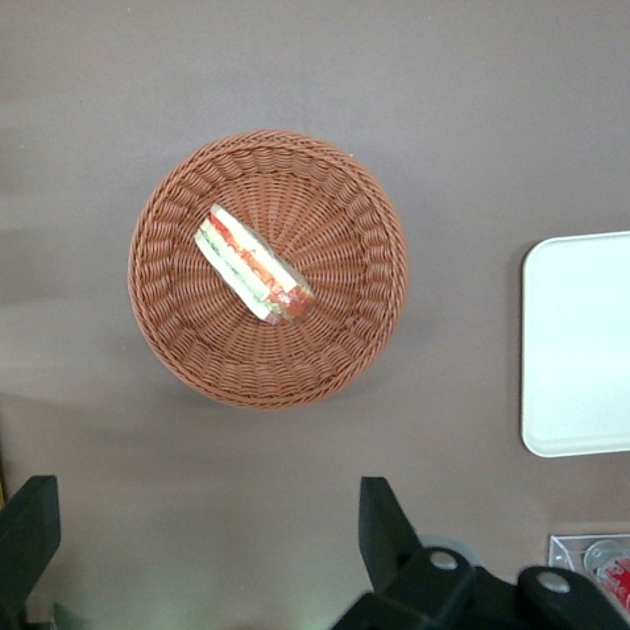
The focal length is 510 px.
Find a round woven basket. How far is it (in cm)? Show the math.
Pixel: (324, 215)
Opposite edges: (170, 369), (367, 171)
Size in the image = √((367 − 170)² + (369 − 171)²) = 279 px
Real size ≈ 29.2 cm
Distance from the camera = focal length × real size / size in the image = 510 × 29.2 / 279 = 53.4 cm
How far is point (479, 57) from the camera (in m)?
0.541
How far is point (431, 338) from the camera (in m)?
0.601
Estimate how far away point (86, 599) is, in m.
0.680
